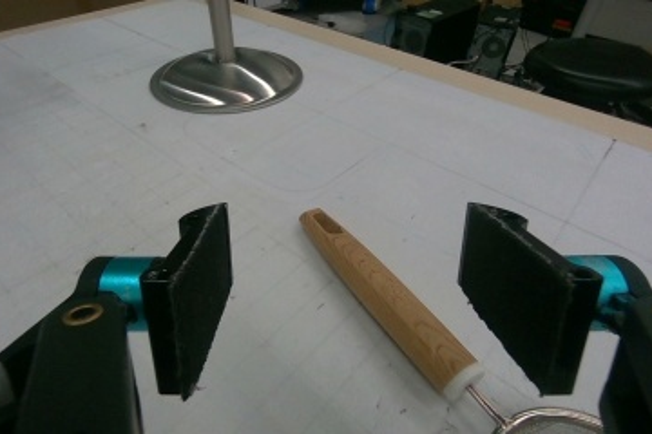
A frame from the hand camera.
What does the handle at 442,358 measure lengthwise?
It's about 12 centimetres long.
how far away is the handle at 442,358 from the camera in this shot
Somewhere near 15 centimetres.
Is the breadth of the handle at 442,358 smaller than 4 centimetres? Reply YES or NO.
YES
